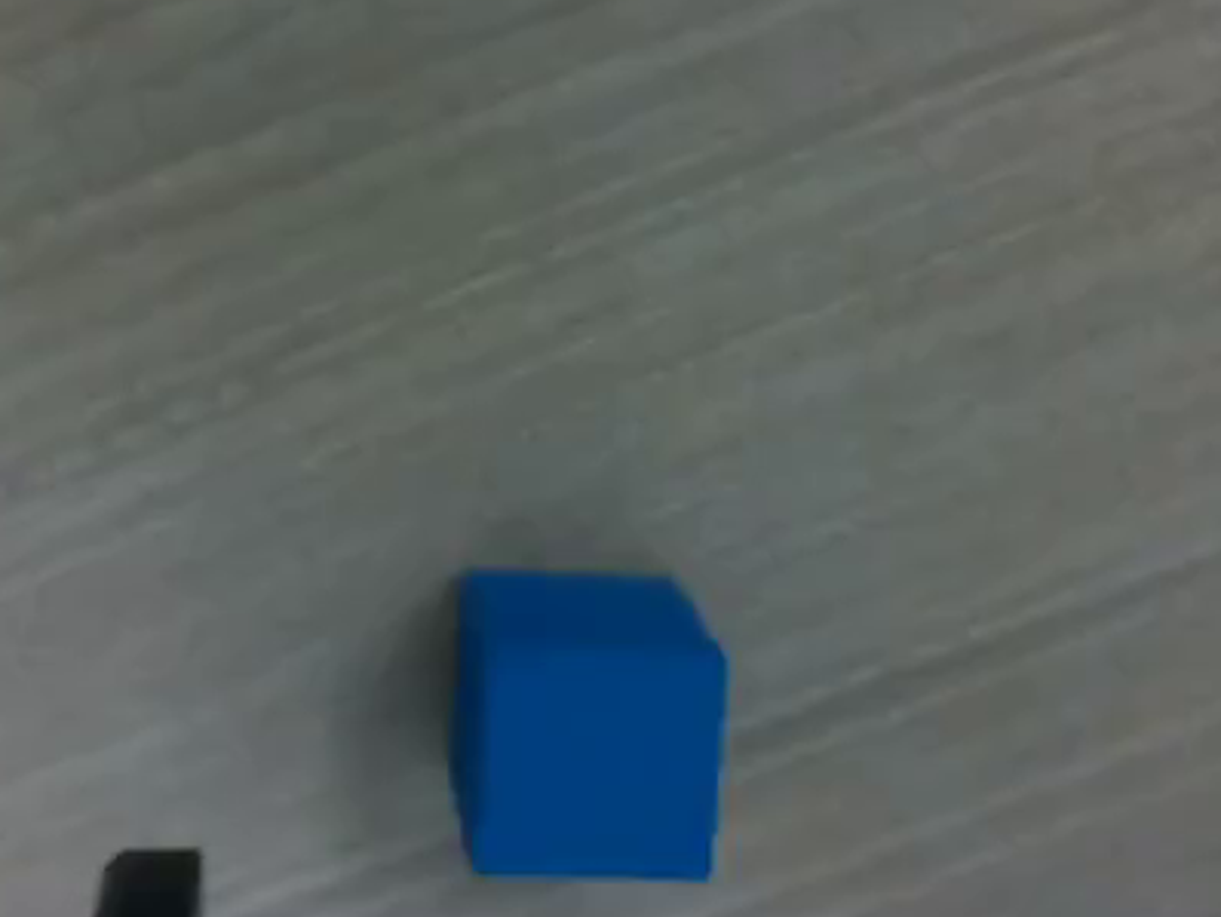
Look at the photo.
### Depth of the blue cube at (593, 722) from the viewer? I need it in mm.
195

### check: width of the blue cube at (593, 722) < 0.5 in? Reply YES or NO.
NO.

